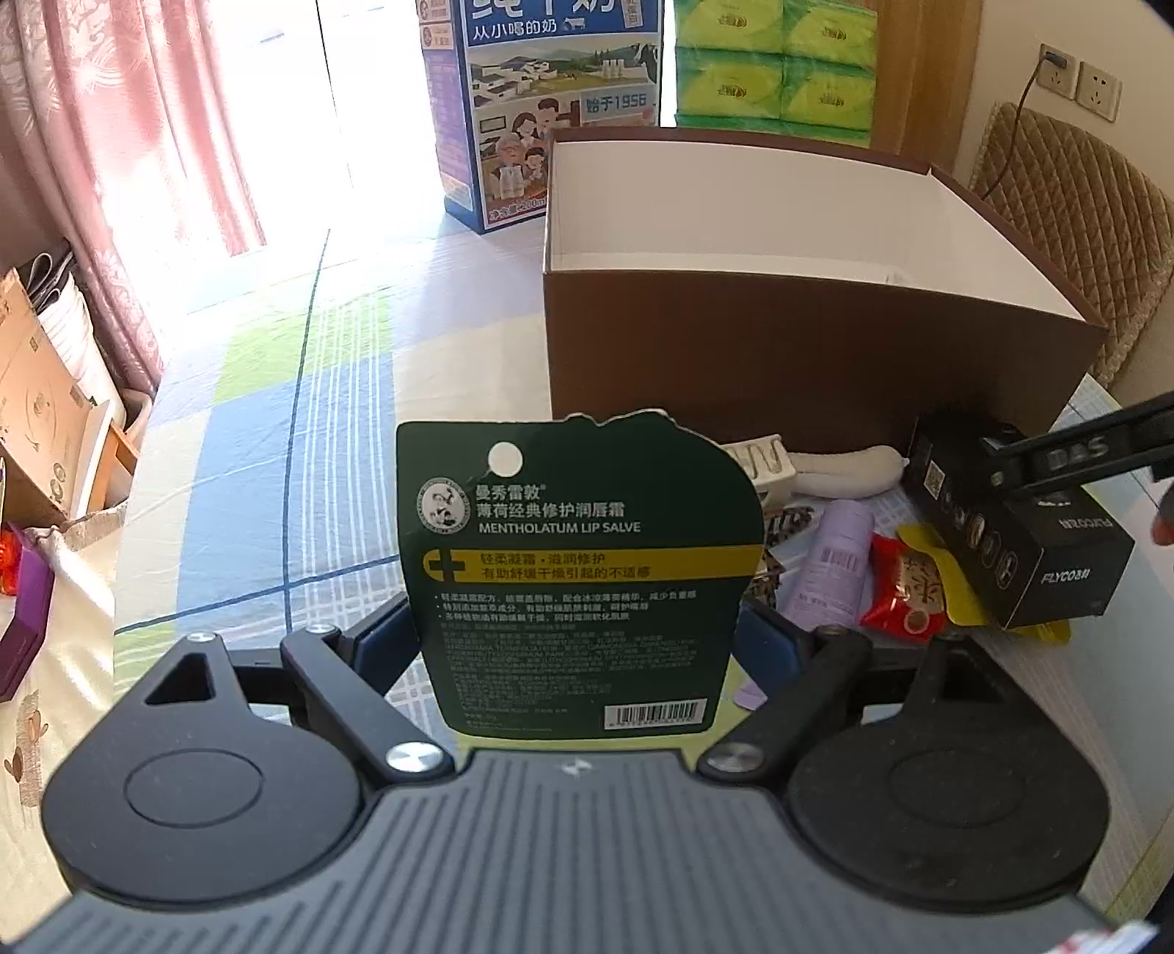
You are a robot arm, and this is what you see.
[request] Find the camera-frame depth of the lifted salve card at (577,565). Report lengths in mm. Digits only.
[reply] 117
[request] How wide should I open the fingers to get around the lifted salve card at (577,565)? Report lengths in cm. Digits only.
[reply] 8.0
